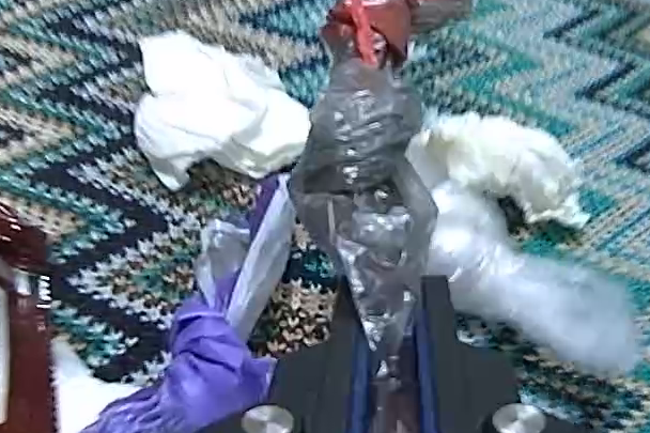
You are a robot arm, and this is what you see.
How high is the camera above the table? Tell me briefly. The camera is 18.4 cm above the table.
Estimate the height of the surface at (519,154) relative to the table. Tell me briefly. Relative to the table, the height of the surface at (519,154) is 2.8 cm.
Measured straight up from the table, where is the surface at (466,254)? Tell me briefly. The surface at (466,254) is 2.5 cm above the table.
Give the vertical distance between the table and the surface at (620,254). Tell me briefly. The surface at (620,254) is 0.0 cm above the table.
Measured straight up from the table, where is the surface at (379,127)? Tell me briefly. The surface at (379,127) is 8.8 cm above the table.
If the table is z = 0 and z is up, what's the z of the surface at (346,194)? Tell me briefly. The surface at (346,194) is 8.4 cm above the table.
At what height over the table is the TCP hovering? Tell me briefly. To bring its tips level with the table, the hand must descend 6.9 cm.
